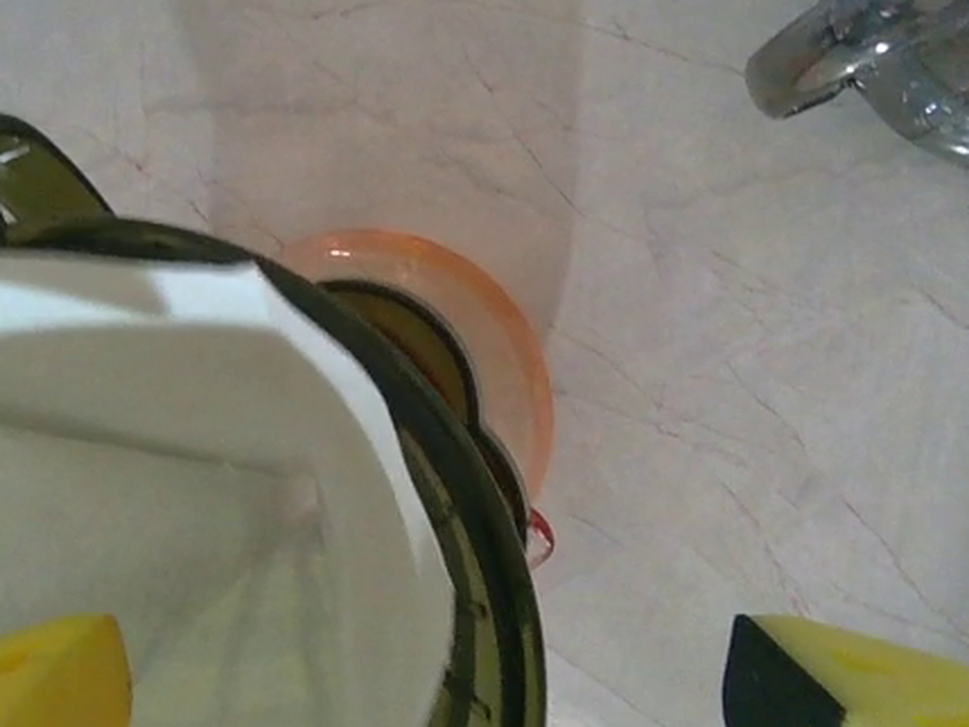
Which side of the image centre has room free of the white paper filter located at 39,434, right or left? right
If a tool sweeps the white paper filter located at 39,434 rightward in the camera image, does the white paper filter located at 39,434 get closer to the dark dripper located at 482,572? yes
